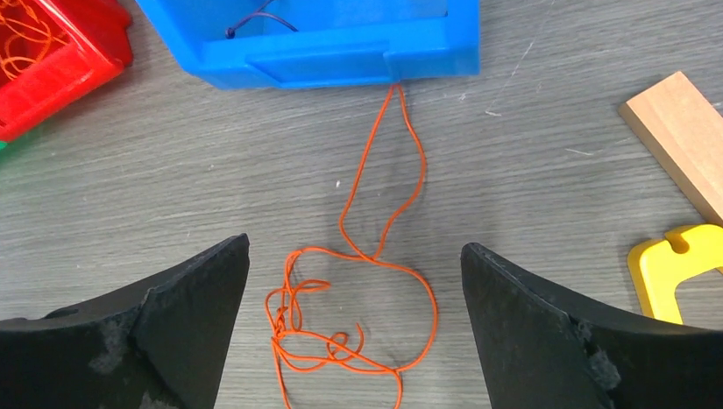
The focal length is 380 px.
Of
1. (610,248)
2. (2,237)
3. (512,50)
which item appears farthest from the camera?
(2,237)

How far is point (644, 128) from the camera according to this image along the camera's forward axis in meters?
0.17

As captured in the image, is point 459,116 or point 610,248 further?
point 459,116

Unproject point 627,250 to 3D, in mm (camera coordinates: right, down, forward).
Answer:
(129, 22, 181)

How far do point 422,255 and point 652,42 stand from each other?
15.5cm

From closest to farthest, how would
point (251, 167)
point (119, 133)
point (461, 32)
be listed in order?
point (461, 32) < point (251, 167) < point (119, 133)

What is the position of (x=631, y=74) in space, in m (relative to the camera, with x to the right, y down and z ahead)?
(0.134, -0.065, 0.186)

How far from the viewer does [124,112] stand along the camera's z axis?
0.28 meters

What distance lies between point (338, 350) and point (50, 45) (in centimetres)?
32.8

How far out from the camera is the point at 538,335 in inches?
3.36

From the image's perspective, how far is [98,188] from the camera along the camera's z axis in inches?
11.30

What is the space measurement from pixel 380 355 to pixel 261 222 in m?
0.11

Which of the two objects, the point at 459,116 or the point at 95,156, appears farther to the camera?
the point at 95,156

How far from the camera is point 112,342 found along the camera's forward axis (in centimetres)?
6.8

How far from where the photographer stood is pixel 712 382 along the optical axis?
0.158 feet

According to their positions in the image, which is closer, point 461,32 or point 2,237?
point 461,32

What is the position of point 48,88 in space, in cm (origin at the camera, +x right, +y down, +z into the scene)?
(-21.6, -8.0, 25.9)

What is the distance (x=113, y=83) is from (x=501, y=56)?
0.28m

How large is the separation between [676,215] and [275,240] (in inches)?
8.34

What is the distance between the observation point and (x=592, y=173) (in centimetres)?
18.8

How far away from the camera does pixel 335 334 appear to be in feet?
0.73

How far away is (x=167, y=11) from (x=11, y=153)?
0.26 meters

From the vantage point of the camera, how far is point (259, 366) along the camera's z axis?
235 millimetres
